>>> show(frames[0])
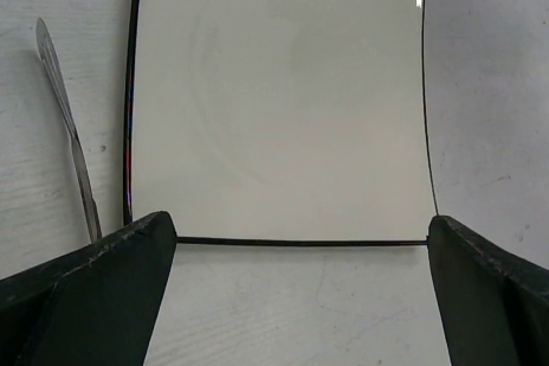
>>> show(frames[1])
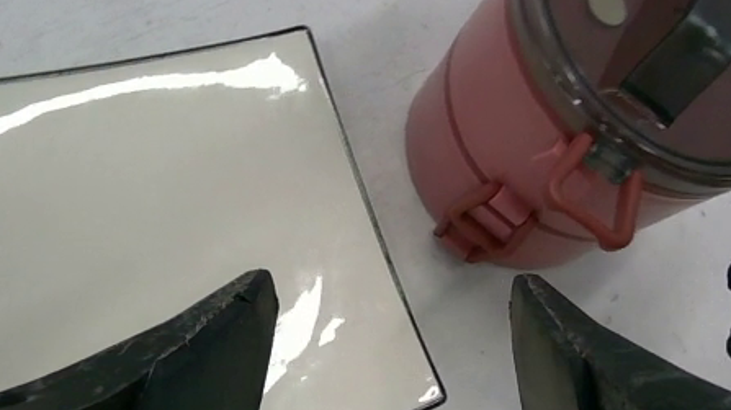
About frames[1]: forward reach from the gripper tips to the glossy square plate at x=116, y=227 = 110 mm
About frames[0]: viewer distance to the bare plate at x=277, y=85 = 292 mm
